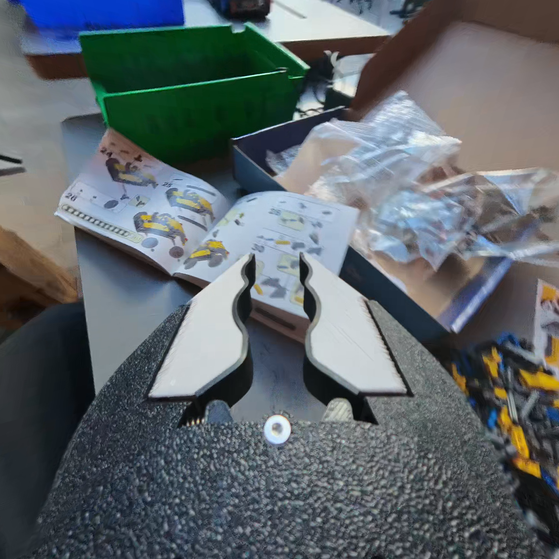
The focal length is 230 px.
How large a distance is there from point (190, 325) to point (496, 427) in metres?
0.28

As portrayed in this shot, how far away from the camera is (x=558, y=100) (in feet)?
1.01

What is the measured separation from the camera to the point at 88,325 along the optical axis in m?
0.23

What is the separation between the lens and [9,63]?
198.2 centimetres

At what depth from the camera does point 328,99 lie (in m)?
0.42

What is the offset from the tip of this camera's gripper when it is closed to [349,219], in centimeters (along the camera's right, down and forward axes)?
(7.2, -4.8, 8.7)

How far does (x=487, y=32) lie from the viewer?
14.22 inches

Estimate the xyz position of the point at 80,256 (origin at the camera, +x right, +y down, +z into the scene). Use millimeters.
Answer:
(-232, -27, 274)

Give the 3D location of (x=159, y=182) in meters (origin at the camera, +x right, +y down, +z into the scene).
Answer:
(-0.159, -0.129, 0.311)

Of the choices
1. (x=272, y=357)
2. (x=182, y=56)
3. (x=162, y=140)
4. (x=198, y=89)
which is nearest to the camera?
(x=272, y=357)

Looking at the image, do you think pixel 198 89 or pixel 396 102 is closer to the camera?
pixel 198 89

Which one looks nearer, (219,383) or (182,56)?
(219,383)

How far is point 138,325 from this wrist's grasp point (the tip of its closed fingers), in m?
0.18

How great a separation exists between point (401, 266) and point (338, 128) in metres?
0.18

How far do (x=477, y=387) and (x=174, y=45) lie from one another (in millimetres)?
649

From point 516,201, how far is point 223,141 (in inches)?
15.37

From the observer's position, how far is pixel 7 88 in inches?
69.43

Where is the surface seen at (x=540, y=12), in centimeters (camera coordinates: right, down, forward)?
(35.8, -36.6, 32.1)

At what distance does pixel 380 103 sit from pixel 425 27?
134 millimetres

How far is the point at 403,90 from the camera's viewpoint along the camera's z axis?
352 millimetres

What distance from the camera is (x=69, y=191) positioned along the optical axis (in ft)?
0.94

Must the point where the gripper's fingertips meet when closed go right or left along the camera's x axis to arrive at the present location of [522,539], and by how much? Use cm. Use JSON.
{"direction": "right", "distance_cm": 4.3}

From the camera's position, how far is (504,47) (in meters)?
0.35

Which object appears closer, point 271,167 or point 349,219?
point 349,219

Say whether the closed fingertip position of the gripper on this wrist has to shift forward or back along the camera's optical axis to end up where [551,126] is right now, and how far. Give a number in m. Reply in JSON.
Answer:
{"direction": "forward", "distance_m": 0.152}

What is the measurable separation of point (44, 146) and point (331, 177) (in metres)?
2.03

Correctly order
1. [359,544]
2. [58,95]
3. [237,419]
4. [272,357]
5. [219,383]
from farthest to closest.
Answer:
[58,95] > [272,357] > [237,419] > [219,383] > [359,544]
